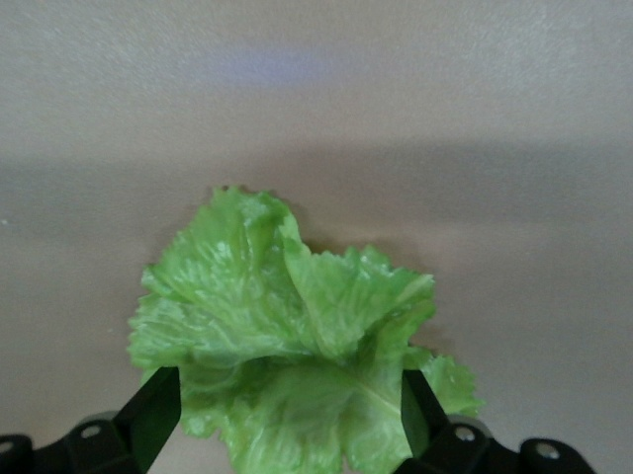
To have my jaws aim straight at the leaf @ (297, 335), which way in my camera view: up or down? In the camera picture, the jaws need to travel toward the leaf @ (297, 335) by going up.
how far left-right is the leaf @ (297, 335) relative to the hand To be in line with the leaf @ (297, 335), the fingertips should slide 0.002 m right.
